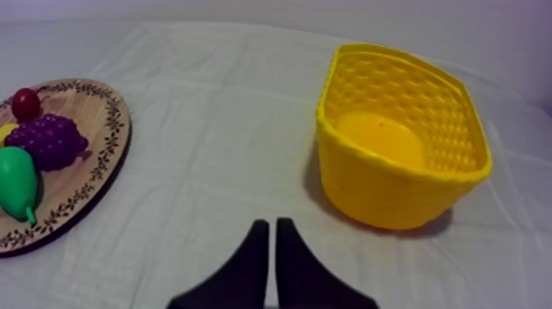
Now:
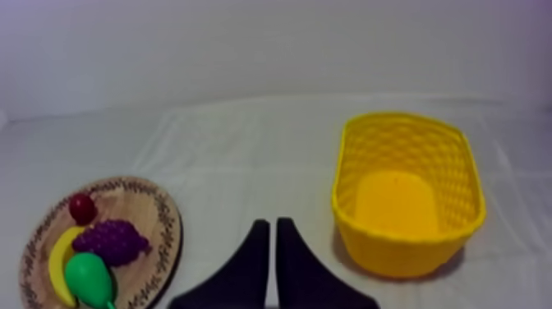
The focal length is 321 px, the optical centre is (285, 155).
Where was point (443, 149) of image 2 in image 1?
[440, 101]
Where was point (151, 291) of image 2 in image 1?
[79, 200]
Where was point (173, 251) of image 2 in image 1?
[115, 158]
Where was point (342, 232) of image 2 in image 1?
[322, 154]
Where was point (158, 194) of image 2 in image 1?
[111, 98]
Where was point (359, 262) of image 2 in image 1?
[335, 201]
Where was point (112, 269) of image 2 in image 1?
[42, 173]
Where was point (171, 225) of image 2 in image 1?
[118, 130]
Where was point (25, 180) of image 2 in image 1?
out of view
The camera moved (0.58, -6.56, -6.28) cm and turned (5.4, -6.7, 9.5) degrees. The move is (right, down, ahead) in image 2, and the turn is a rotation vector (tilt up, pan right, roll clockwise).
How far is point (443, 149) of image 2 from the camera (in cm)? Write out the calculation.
Match in image 1: (440, 101)
Lens distortion: too large to triangulate
Estimated depth ≈ 43.4 cm
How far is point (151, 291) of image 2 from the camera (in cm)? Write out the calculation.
Match in image 1: (79, 200)
Lens distortion: too large to triangulate
Estimated depth ≈ 34.5 cm
